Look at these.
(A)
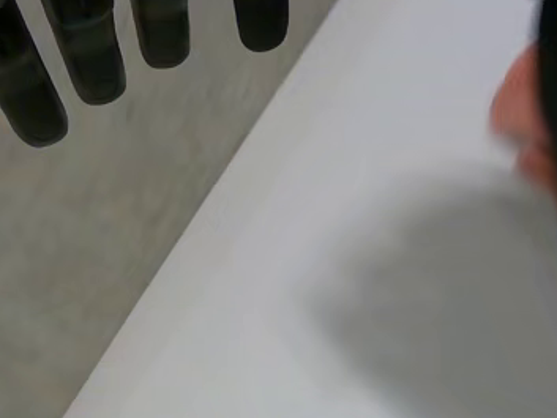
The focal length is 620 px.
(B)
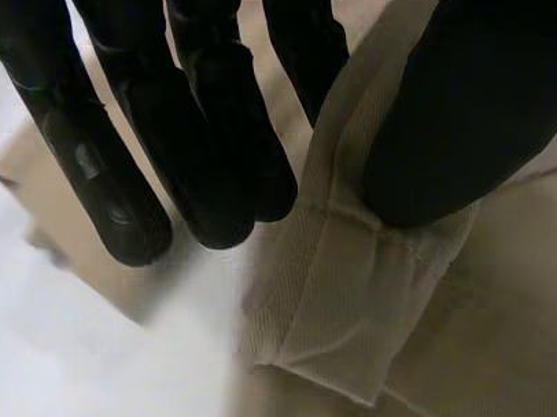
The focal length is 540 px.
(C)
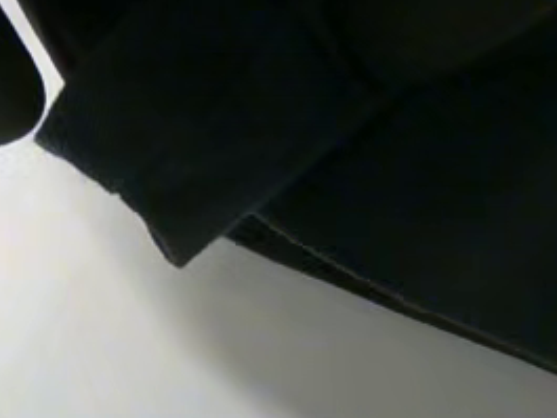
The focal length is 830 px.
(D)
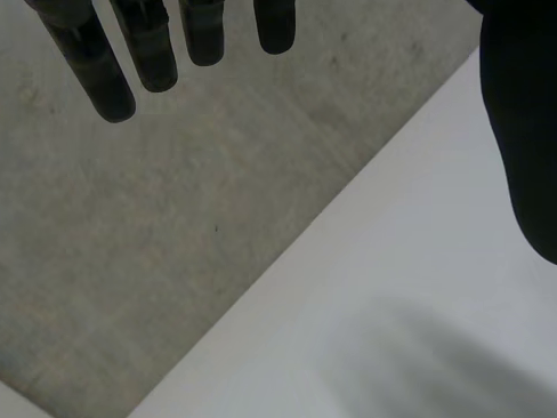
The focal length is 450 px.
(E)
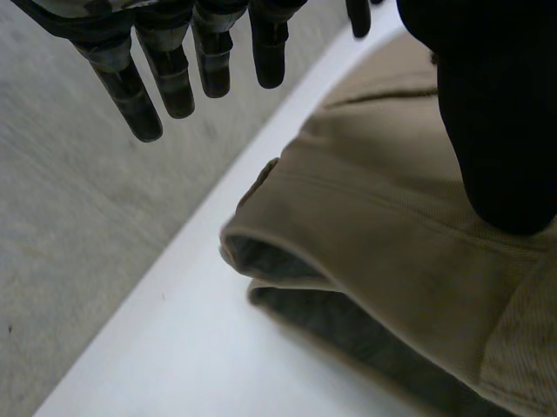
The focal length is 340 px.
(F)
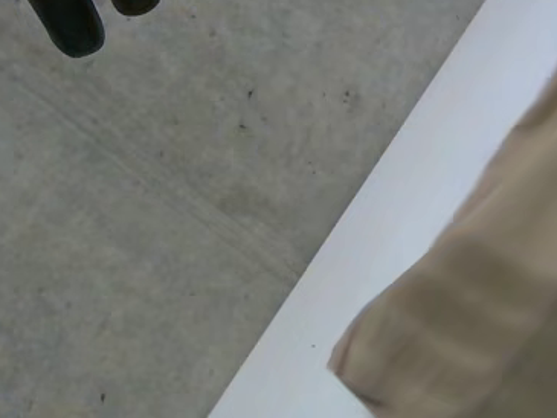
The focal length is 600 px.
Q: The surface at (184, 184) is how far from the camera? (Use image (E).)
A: about 598 millimetres
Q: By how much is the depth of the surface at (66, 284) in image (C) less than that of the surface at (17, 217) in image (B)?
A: 139 millimetres
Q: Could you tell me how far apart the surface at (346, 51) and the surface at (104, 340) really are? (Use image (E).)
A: about 614 millimetres
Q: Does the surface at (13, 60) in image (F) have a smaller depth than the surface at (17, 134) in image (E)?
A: no
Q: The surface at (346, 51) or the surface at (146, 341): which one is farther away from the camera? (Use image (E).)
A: the surface at (346, 51)
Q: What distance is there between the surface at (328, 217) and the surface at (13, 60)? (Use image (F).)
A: about 370 millimetres
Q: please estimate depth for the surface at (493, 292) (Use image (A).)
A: about 189 millimetres
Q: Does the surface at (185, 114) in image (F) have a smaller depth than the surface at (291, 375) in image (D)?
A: no
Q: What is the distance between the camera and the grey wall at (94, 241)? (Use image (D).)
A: about 640 millimetres
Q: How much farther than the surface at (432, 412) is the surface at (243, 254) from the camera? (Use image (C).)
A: about 41 millimetres
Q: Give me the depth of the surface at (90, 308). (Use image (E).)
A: about 518 millimetres
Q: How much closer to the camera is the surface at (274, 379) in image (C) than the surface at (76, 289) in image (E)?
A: 310 millimetres
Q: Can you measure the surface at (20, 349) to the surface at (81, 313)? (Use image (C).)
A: about 23 millimetres
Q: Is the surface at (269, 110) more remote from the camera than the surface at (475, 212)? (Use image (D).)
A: yes
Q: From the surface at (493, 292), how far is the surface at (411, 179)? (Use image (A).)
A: about 92 millimetres
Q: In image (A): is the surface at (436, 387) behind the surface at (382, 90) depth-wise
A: no
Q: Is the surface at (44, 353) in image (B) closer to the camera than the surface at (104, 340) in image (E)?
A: yes
